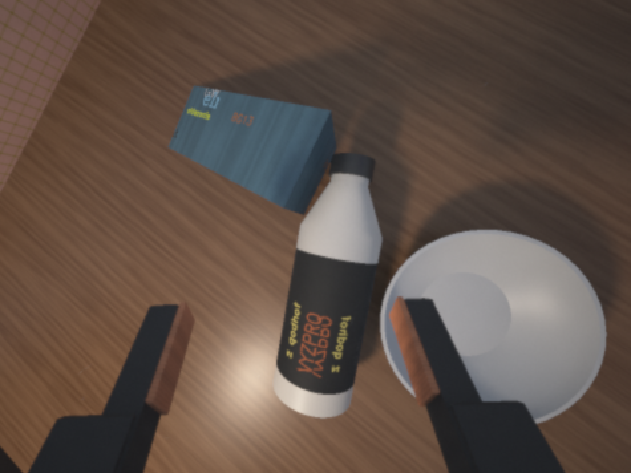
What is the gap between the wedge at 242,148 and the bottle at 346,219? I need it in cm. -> 0.5
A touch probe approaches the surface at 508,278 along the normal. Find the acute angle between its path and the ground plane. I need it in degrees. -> 56
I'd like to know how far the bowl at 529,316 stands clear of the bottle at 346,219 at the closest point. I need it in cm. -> 0.8
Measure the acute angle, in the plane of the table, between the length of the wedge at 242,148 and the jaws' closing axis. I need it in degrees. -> 28
